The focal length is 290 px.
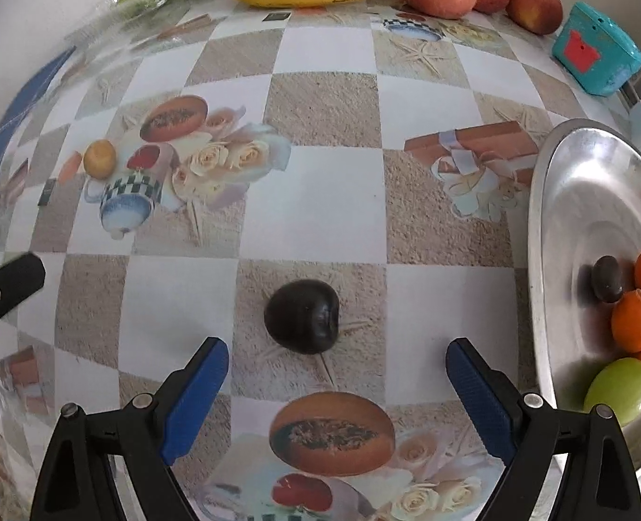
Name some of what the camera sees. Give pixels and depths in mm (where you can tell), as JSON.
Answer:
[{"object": "steel tray", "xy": [585, 201]}, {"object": "dark plum", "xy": [301, 316], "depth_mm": 100}, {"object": "checked tablecloth", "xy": [317, 187], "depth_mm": 136}, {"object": "small yellow fruit", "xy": [99, 158], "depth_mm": 132}]

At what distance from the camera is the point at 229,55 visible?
0.169m

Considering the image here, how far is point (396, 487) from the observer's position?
0.096 metres

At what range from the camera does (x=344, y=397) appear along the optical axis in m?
0.111

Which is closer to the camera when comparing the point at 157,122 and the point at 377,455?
the point at 377,455

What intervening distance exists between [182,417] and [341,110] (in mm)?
162

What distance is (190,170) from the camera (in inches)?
5.65

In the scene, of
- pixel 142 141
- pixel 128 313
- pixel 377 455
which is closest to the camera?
pixel 377 455

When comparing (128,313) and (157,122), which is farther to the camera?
(157,122)

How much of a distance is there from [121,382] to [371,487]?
0.436ft

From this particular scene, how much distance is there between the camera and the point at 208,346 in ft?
0.335

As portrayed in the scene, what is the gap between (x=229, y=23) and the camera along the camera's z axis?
18.5cm

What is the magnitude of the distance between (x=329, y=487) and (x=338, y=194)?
13.7cm

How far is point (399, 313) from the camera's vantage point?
11.9 cm

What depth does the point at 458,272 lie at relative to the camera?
0.399 feet

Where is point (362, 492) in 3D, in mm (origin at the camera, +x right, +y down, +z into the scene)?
(17, 103, 97)

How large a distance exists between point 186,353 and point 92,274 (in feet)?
0.271

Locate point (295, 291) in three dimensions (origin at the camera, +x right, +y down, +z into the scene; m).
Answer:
(-0.009, 0.011, 0.103)
